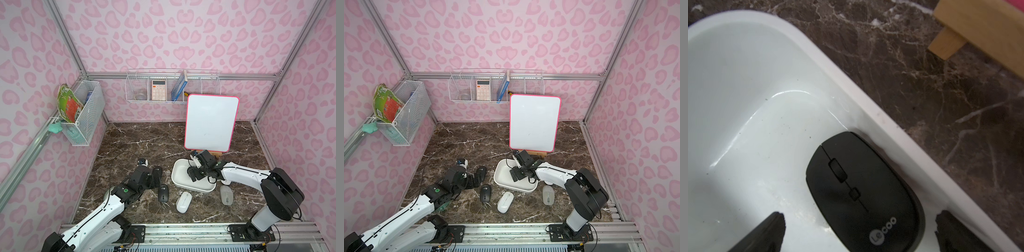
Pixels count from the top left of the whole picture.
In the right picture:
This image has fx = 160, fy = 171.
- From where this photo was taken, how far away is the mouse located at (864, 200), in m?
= 0.103
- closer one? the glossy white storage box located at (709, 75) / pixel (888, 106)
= glossy white storage box located at (709, 75)
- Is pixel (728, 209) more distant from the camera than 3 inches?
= Yep.
